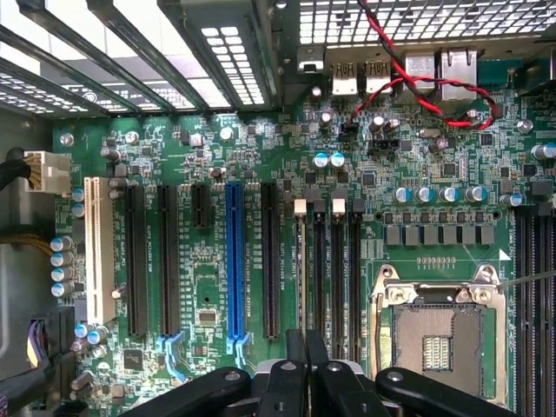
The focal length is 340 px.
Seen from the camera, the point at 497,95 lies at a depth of 192 millimetres.
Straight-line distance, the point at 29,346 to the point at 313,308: 154 millimetres.
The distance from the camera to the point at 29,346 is 179 millimetres.
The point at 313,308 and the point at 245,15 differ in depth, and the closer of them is the point at 245,15.
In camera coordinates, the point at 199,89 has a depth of 170 millimetres.
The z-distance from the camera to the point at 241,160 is 204 millimetres.
